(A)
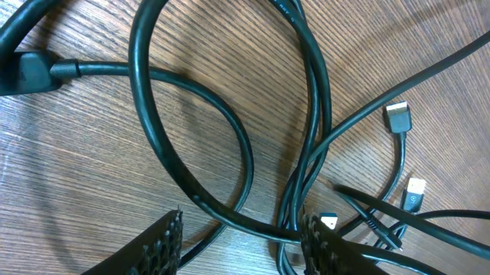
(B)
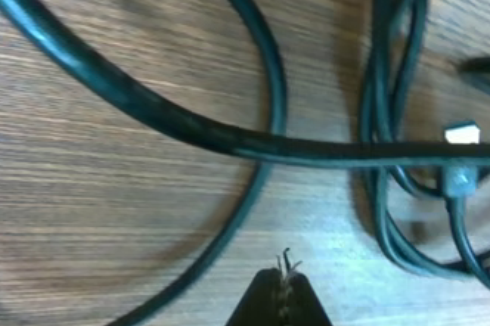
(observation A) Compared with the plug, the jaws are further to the right in the image.
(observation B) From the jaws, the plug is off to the right as seen in the photo.
